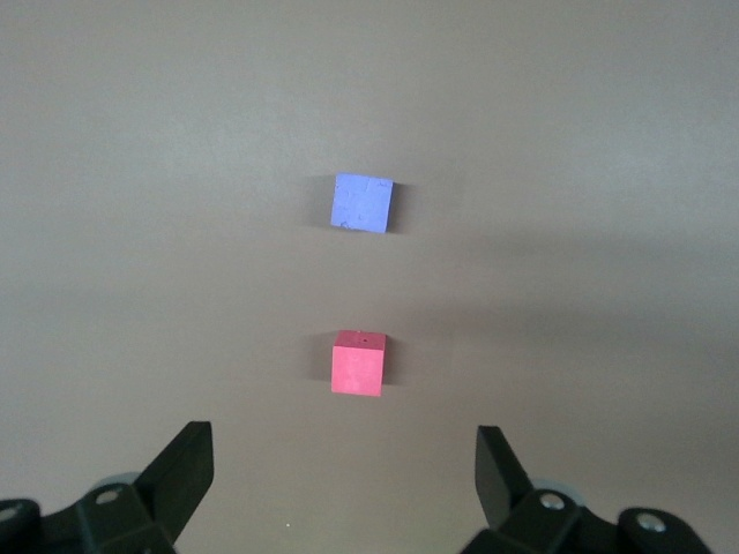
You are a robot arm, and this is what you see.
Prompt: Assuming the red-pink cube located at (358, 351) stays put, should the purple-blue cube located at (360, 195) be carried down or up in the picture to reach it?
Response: Down.

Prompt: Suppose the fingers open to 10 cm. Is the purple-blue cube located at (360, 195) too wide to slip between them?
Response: Nope.

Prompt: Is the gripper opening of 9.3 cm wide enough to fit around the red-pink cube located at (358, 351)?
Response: Yep.

